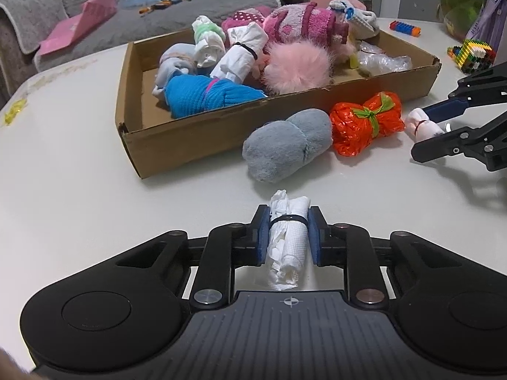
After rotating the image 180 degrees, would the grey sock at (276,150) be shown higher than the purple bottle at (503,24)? yes
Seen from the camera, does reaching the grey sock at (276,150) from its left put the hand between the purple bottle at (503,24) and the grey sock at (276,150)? no
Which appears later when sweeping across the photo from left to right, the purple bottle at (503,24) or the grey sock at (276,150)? the purple bottle
